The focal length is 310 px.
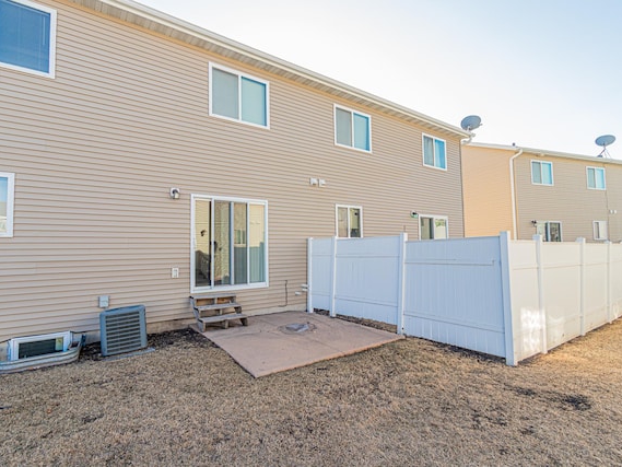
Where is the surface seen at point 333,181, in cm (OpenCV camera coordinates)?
(59, -139, 840)

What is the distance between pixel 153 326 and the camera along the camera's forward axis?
548cm

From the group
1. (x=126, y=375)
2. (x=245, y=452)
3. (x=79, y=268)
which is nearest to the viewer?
(x=245, y=452)

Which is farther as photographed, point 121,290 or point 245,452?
point 121,290

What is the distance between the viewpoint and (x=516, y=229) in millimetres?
14465

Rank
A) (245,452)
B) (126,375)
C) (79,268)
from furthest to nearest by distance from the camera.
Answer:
(79,268)
(126,375)
(245,452)

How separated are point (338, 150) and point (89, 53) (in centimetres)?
570

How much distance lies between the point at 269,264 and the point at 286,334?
2006mm

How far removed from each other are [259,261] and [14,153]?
448cm

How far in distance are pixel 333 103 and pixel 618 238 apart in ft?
60.8

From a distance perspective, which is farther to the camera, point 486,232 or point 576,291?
point 486,232

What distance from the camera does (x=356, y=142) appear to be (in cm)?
912

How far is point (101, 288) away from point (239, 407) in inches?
140

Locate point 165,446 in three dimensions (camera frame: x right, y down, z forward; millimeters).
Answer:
(-1118, 1633, 2357)

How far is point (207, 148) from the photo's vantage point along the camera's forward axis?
248 inches

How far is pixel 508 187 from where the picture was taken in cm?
1466

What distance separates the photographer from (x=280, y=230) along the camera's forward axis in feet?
23.9

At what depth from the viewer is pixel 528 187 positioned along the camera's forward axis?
49.2 ft

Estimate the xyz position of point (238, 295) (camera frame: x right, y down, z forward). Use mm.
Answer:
(-1535, 1314, 6573)

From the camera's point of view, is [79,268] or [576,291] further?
[576,291]

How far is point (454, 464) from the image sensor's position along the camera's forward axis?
225 centimetres

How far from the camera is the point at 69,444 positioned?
2339mm

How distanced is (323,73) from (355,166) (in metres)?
2.54
